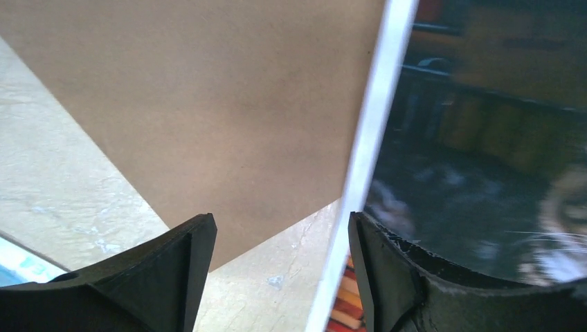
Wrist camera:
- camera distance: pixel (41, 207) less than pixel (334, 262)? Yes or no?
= yes
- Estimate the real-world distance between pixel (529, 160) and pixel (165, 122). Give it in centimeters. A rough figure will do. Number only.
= 28
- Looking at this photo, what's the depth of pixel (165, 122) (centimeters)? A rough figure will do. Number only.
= 22
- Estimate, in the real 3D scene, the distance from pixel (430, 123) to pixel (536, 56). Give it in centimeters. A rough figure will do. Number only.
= 8
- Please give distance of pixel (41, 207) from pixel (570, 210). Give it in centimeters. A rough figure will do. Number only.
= 42
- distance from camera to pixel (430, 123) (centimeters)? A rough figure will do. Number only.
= 24
